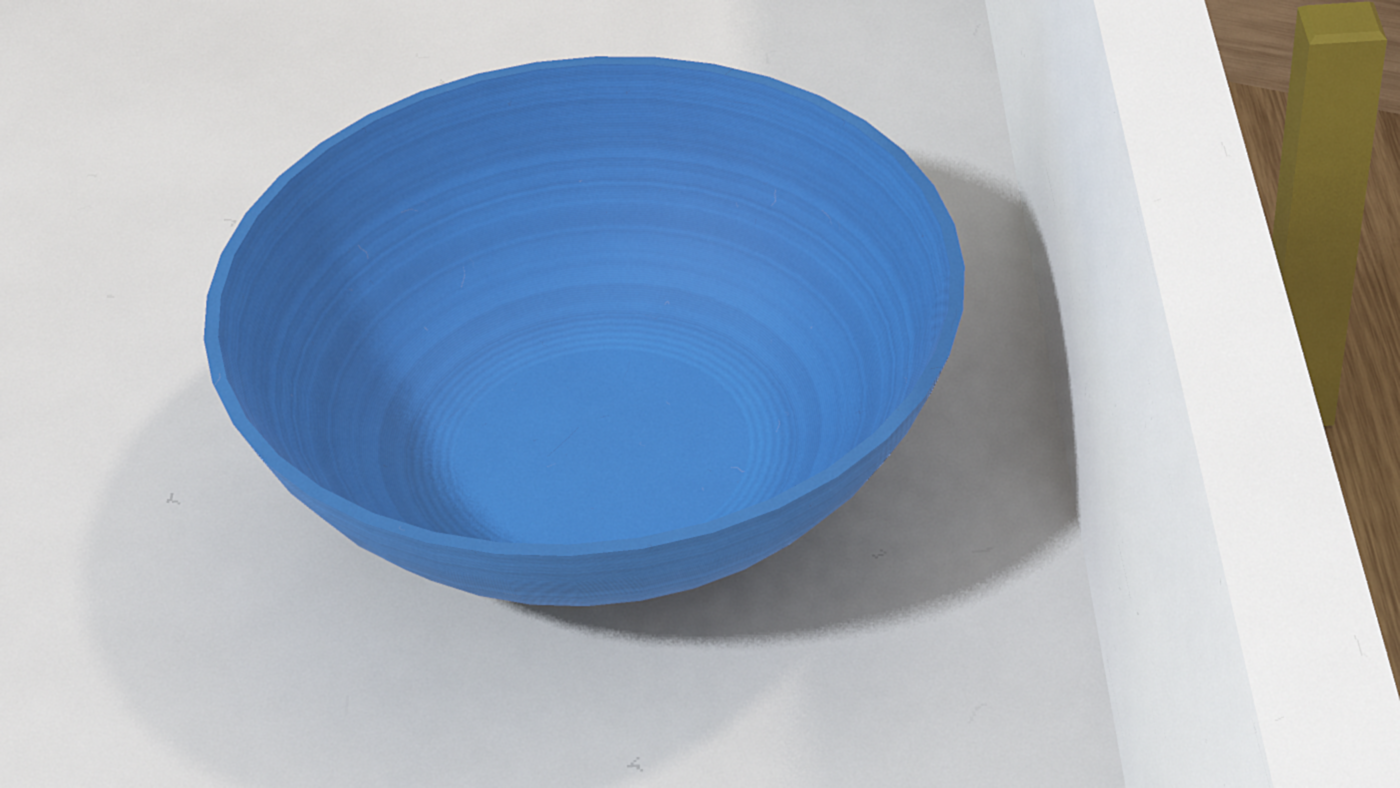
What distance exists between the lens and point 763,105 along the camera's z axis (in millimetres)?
622

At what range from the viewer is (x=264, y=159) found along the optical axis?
0.695 m

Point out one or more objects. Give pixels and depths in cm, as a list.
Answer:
- bowl (586, 324): 63.4 cm

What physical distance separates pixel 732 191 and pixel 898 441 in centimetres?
10.4

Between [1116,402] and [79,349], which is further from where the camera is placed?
[79,349]

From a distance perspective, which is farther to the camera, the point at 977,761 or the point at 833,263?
the point at 833,263

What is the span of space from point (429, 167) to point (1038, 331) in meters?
0.143

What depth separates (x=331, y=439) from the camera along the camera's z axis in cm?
59.2

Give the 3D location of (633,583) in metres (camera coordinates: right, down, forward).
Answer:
(-0.013, 0.036, 0.531)

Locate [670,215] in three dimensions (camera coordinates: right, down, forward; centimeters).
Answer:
(-0.7, -4.1, 63.6)

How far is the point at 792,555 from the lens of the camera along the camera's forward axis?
585 millimetres

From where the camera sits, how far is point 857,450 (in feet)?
1.747

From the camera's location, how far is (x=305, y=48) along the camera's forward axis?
72.9 centimetres

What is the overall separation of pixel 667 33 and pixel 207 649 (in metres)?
0.230

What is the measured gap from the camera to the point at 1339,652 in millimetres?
395

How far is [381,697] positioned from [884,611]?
4.10 inches

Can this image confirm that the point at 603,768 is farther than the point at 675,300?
No

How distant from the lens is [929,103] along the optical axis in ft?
2.286
